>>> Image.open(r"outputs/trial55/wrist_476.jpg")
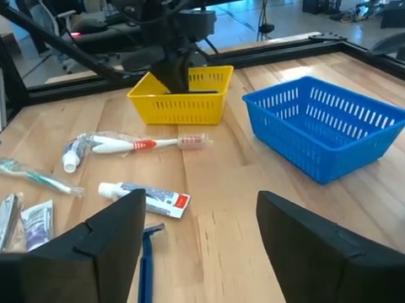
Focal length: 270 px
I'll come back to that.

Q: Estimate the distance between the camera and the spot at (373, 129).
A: About 33.0 cm
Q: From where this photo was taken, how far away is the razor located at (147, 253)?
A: About 24.5 cm
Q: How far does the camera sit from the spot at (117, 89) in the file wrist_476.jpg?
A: About 59.5 cm
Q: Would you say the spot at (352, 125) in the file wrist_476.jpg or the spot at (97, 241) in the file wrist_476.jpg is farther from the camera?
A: The spot at (352, 125) in the file wrist_476.jpg
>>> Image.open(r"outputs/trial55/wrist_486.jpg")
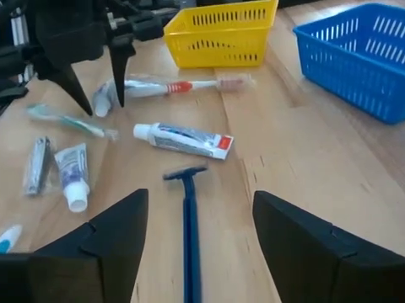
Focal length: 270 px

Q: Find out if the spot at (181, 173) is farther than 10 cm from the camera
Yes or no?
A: Yes
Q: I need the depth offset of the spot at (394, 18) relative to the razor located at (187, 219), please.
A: About 11.2 cm
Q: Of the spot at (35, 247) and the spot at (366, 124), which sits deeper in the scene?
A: The spot at (366, 124)
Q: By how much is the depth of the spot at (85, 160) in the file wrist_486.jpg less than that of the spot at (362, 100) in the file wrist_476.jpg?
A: 6.0 cm
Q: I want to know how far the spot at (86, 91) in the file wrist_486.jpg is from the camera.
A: About 41.1 cm
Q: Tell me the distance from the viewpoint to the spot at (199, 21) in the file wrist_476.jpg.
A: About 37.8 cm
